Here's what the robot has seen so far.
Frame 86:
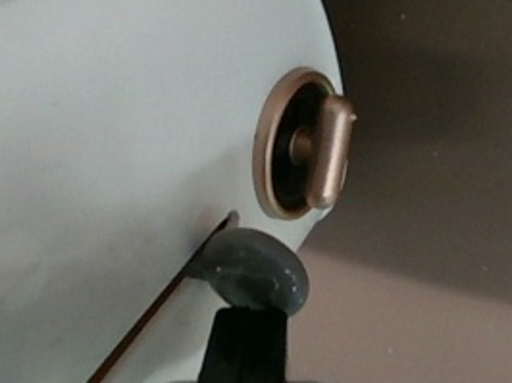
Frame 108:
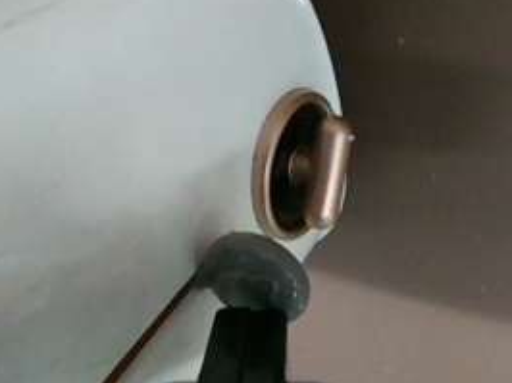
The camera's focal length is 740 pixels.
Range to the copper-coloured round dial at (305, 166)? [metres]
0.194 metres
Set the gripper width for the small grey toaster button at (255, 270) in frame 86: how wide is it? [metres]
0.016 metres
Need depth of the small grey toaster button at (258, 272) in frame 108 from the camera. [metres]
0.154 metres
